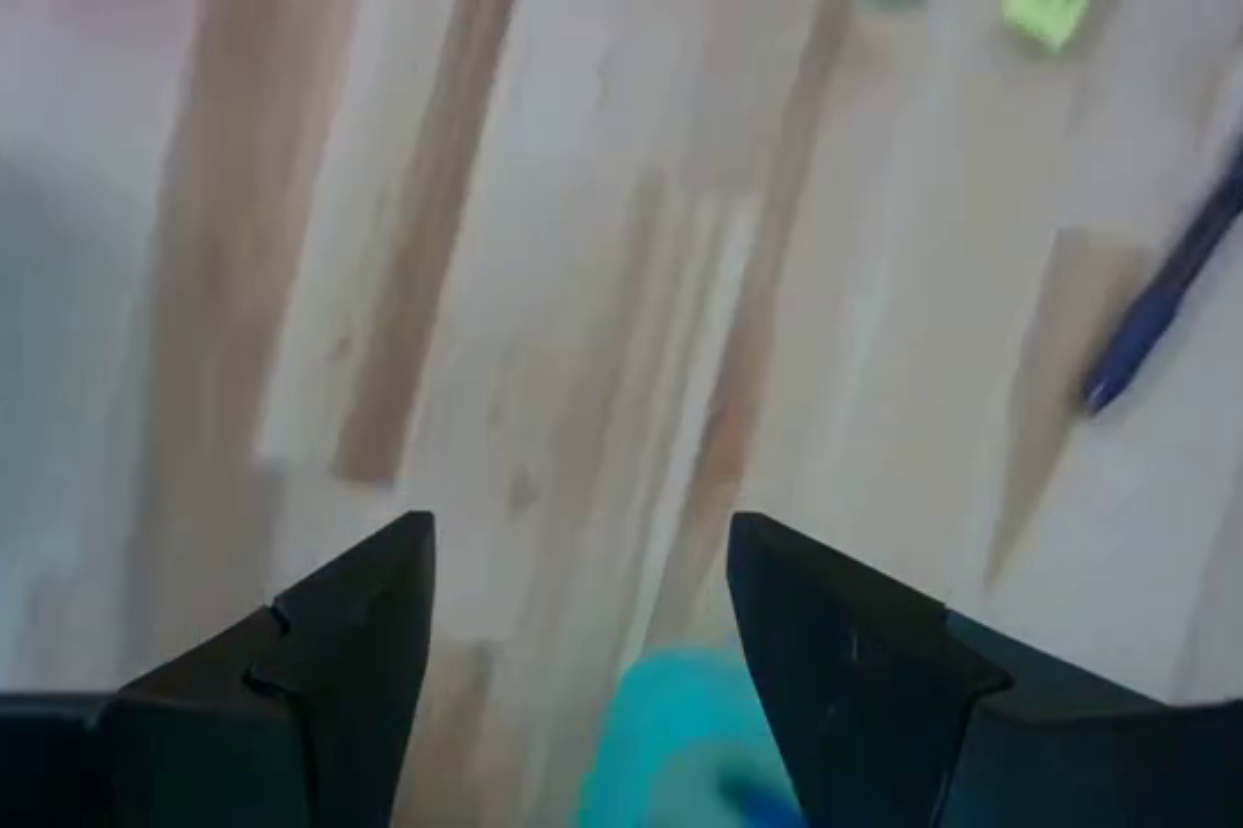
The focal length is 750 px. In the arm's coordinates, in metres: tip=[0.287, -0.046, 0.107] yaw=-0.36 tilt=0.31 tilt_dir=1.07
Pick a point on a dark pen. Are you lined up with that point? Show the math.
Dark pen: pixel (1149, 318)
Going straight down, the gripper lands at: (544, 466)
Offset right in the image ≈ 0.191 m
Offset up in the image ≈ 0.045 m
Image right, in the arm's axes = (cos(yaw), sin(yaw)) = (cos(-0.36), sin(-0.36)) = (0.936, -0.352)
Image up, in the arm's axes = (-sin(yaw), cos(yaw)) = (0.352, 0.936)
Move = offset right × image right + offset up × image up = 0.191 × (0.936, -0.352) + 0.045 × (0.352, 0.936) = (0.195, -0.025) m
Target = tip + move = (0.287, -0.046) + (0.195, -0.025) = (0.482, -0.071) m
Distance to move = √(0.195² + (-0.025)²) = 0.197 m
Lined up (within 0.02 m)? 0.197 ≥ 0.02, so no
